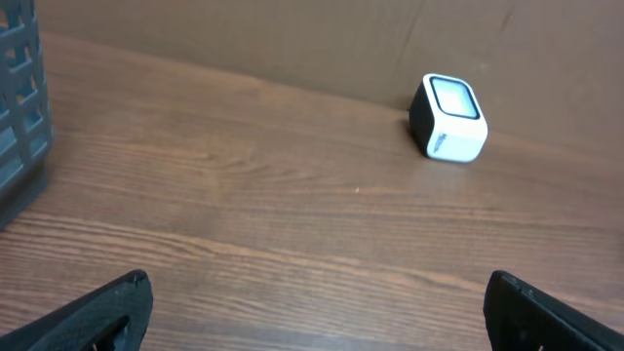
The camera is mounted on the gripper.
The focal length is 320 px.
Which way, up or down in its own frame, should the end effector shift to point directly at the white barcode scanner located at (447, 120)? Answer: Down
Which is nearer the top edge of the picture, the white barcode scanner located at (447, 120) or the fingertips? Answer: The white barcode scanner located at (447, 120)
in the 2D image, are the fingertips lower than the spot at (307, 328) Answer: No
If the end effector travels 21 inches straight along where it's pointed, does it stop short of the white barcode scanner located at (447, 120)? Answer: No
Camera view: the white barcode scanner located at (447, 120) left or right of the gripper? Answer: right
